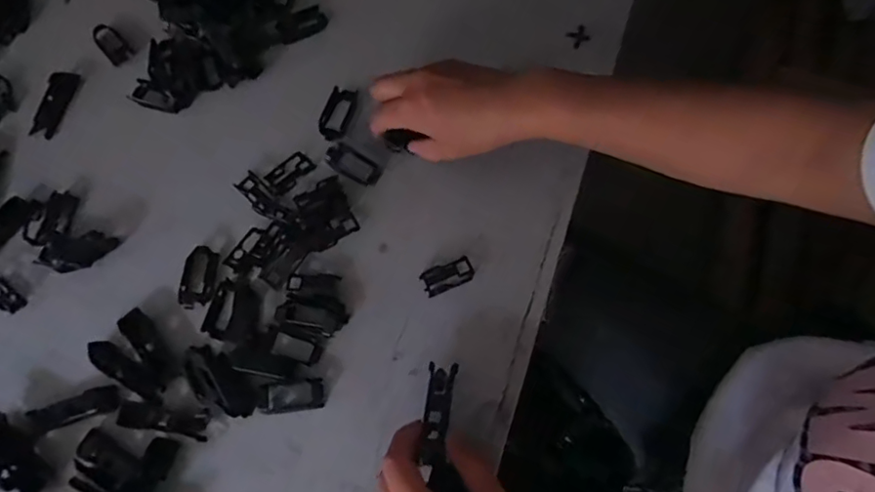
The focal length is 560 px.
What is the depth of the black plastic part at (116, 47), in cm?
51.9
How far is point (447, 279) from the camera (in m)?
0.426
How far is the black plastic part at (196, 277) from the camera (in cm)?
43.4
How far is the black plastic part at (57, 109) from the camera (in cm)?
50.1
